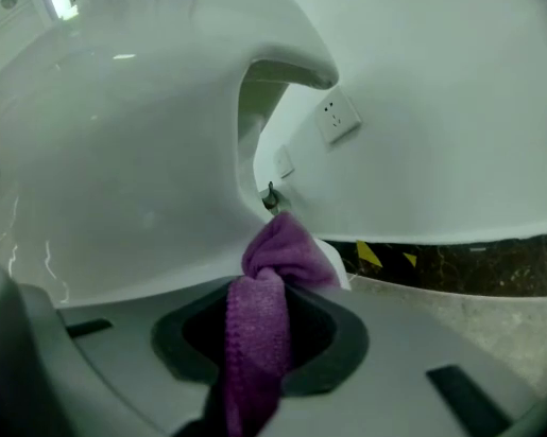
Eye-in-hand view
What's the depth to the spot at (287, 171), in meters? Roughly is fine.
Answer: ~0.49 m.
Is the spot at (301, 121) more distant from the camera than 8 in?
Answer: Yes.
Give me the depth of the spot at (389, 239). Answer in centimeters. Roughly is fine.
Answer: ~28 cm.
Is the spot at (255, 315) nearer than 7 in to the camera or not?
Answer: Yes.
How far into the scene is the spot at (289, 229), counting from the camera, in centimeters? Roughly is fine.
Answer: ~11 cm.
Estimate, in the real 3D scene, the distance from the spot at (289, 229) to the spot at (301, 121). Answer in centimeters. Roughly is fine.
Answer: ~36 cm.
